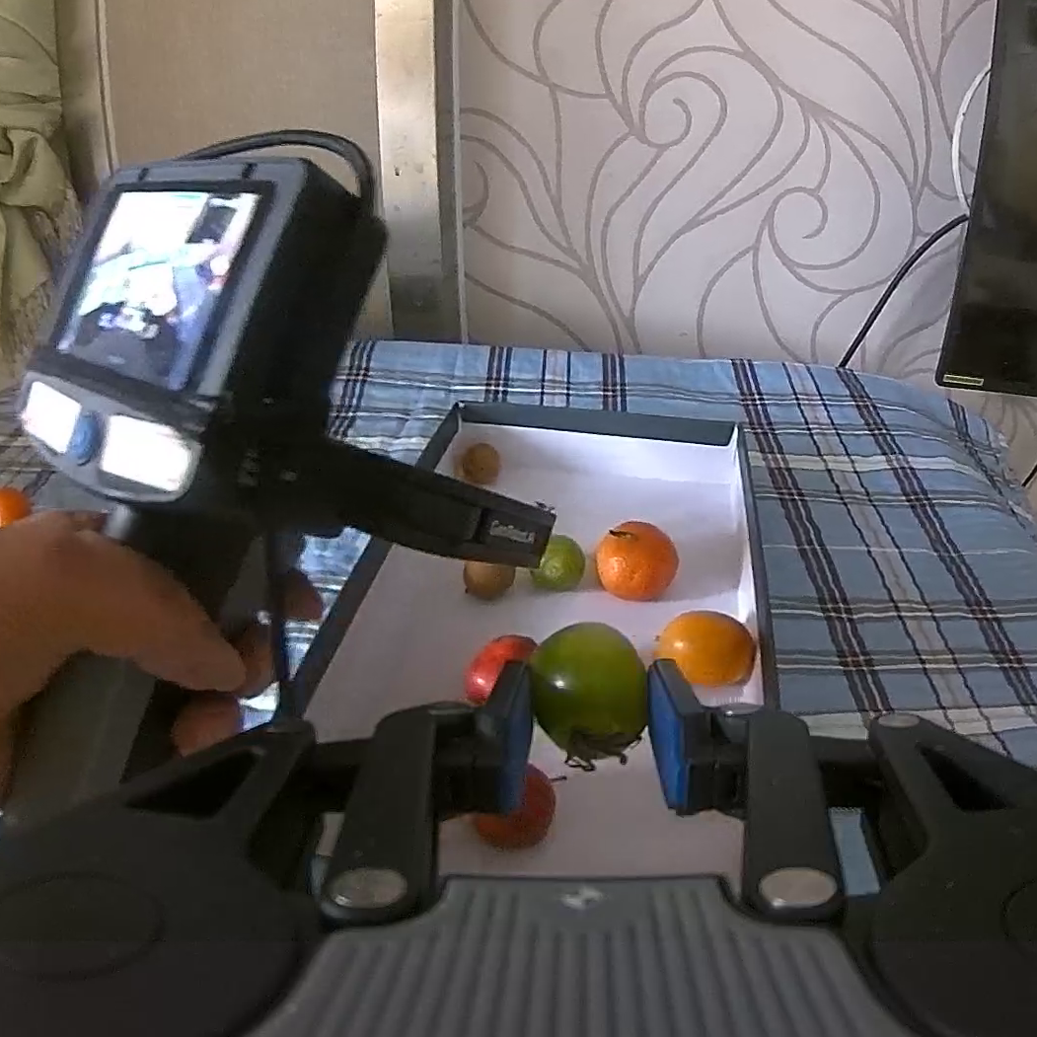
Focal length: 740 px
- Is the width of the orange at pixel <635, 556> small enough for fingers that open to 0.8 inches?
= No
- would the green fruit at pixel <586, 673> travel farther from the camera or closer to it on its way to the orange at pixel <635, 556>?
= farther
